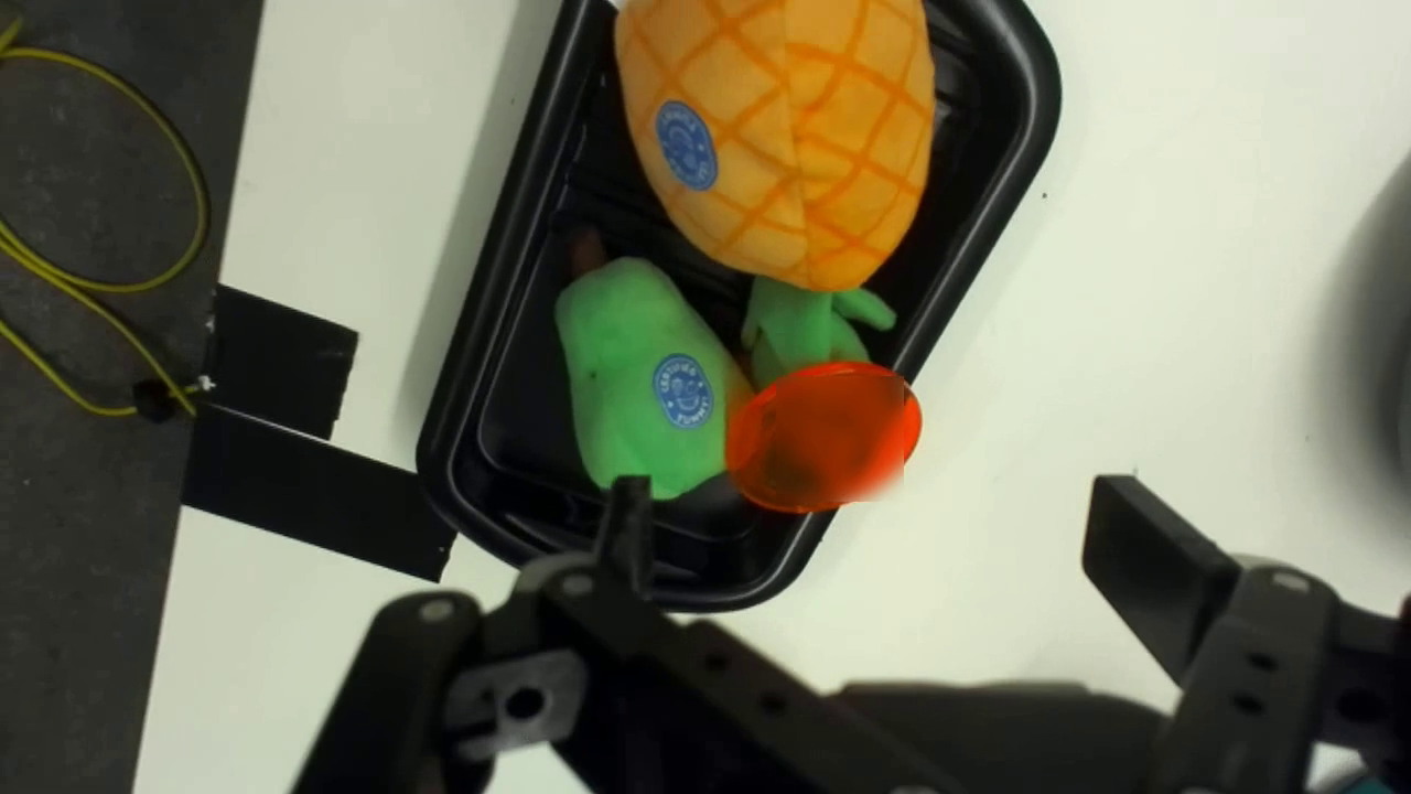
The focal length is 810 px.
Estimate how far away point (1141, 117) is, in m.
0.28
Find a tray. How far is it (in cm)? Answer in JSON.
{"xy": [1029, 132], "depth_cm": 25.2}
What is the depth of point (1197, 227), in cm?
29.8
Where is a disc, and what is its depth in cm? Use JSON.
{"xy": [816, 441], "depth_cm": 26.7}
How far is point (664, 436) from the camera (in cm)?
25.2
